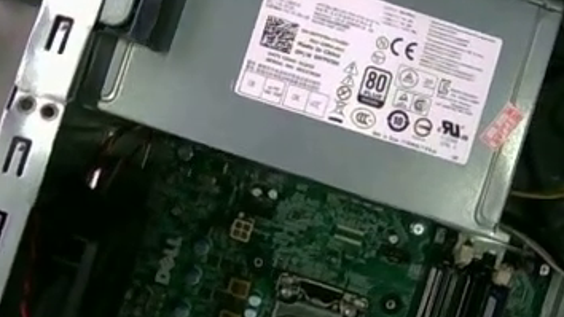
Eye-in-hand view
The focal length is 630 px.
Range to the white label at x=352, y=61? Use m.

Approximately 0.202 m

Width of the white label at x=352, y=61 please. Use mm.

Approximately 42 mm

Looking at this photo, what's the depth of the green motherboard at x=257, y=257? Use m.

Approximately 0.340 m

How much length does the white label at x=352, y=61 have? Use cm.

Approximately 7.8 cm

